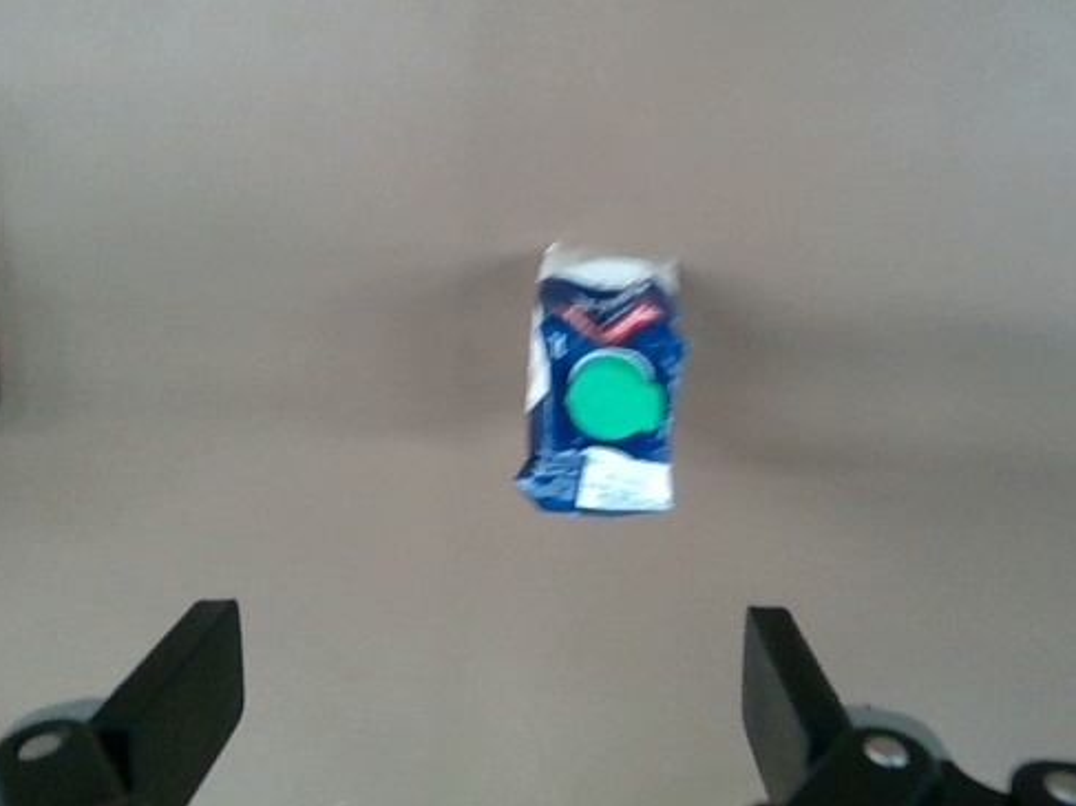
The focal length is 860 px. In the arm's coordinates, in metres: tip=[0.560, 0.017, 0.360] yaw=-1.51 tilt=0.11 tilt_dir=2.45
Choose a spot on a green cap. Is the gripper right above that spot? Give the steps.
Green cap: at (613, 400)
Spot straight below the gripper: (560, 384)
Gap right in the picture ≈ 0.021 m
Gap up in the picture ≈ -0.004 m
Picture right, in the arm's axes = (cos(yaw), sin(yaw)) = (cos(-1.51), sin(-1.51)) = (0.061, -0.998)
Picture up, in the arm's axes = (-sin(yaw), cos(yaw)) = (0.998, 0.061)
Move = gap right · picture right + gap up · picture up = 0.021 · (0.061, -0.998) + (-0.004) · (0.998, 0.061) = (-0.003, -0.021) m
New position = tip + move = (0.560, 0.017) + (-0.003, -0.021) = (0.557, -0.004) m
Length of the move = √((-0.003)² + (-0.021)²) = 0.021 m
Lined up (within 0.02 m)? 0.021 ≥ 0.02, so no
